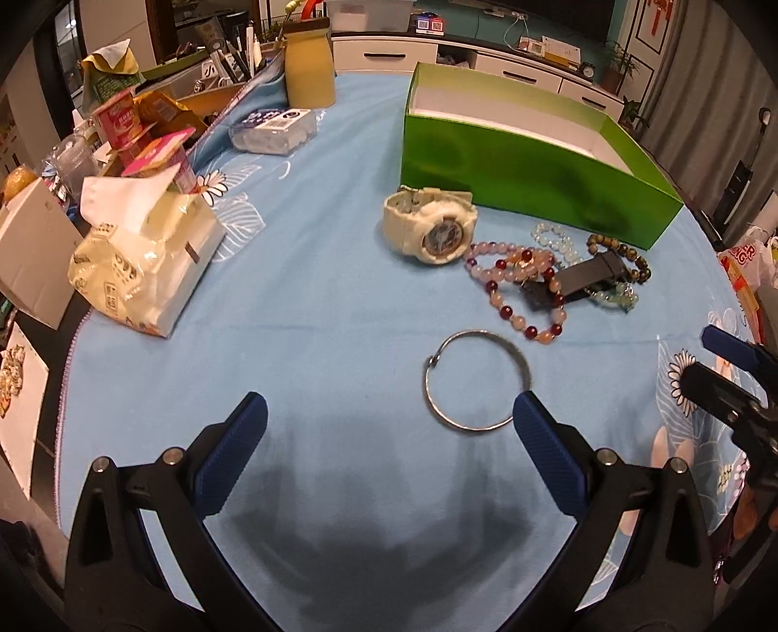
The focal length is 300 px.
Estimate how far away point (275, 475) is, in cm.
12.7
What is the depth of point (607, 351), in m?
0.168
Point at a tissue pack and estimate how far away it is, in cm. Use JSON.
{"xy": [146, 263], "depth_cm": 13.6}
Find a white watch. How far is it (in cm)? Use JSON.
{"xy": [431, 226], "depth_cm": 17.0}
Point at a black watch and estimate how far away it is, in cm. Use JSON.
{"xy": [579, 277], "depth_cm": 17.6}
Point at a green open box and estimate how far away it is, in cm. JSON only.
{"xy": [530, 170], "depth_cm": 19.4}
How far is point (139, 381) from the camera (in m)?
0.143
